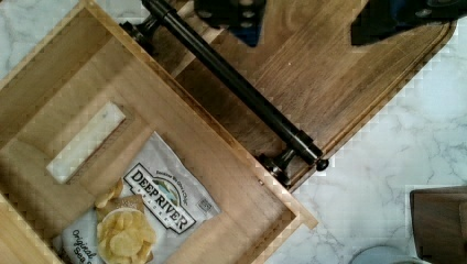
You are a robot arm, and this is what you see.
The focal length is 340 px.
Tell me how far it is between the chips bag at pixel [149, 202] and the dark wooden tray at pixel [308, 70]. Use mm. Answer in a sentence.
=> The real-world distance between the chips bag and the dark wooden tray is approximately 267 mm.
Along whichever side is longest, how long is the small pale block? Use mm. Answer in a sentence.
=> In real life, the small pale block is about 116 mm long.
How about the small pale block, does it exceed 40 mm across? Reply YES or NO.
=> NO.
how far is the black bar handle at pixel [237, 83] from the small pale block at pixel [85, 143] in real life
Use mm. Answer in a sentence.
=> Going straight from the small pale block to the black bar handle covers 205 mm.
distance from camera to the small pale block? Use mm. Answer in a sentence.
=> The camera is separated from the small pale block by 424 mm.
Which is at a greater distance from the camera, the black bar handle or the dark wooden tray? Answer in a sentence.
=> Comparing how far the black bar handle and the dark wooden tray are from the camera, the farther is the dark wooden tray.
